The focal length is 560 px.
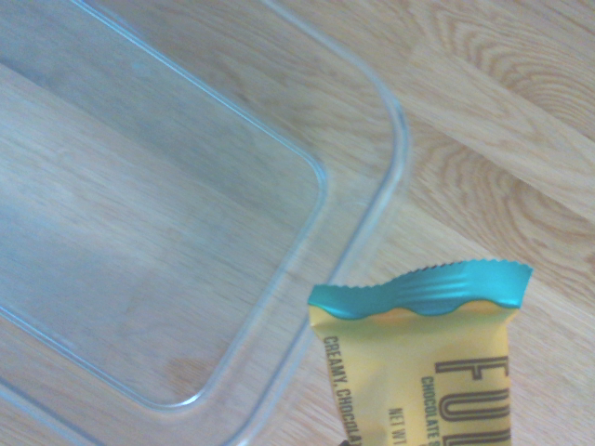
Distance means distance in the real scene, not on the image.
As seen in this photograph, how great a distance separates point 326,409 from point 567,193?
186 mm

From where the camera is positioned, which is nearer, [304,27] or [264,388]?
[264,388]

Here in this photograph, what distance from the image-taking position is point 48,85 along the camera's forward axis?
0.933 feet

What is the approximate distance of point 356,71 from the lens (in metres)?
0.32

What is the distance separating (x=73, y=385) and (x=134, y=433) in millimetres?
35

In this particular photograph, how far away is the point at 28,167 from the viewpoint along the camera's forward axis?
27.3 cm

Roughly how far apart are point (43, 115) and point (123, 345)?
0.12 m

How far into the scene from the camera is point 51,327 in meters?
0.26

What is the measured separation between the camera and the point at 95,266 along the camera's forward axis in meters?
0.27

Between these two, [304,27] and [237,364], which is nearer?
[237,364]

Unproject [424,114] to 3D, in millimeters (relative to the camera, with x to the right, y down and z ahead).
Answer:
(72, -59, 324)

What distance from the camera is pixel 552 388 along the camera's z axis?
0.30 meters

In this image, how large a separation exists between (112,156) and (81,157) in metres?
0.01

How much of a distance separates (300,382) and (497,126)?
0.18m

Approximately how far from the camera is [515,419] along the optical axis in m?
0.30

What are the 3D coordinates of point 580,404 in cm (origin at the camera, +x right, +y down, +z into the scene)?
(15.1, 10.0, 30.4)

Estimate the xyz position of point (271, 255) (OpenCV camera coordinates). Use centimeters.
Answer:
(-1.4, 1.9, 28.8)

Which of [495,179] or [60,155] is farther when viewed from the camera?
[495,179]

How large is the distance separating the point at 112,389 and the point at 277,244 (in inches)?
4.03

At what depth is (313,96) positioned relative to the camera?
1.027ft

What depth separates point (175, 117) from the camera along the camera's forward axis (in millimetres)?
294
